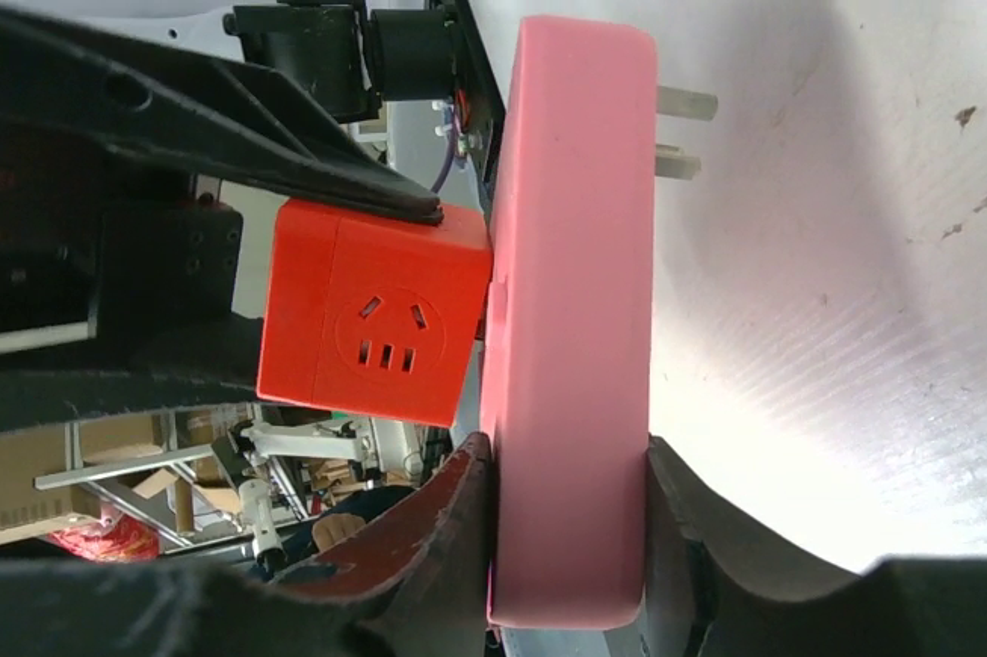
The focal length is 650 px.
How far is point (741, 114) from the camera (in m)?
0.20
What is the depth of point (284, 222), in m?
0.16
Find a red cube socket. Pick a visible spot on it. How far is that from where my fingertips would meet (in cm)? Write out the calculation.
Where the fingertips would meet: pixel (572, 446), depth ≈ 14.9 cm
Red cube socket: pixel (378, 280), depth ≈ 17.2 cm
Ahead = object depth − fingertip depth = 17.2 − 14.9 = 2.3 cm
Right of the fingertips ≈ -5.2 cm
Down from the fingertips ≈ -4.1 cm
Straight-line distance = √(ahead² + right² + down²) = √(2.3² + (-5.2)² + (-4.1)²) = 7.0 cm
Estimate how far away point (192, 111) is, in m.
0.16
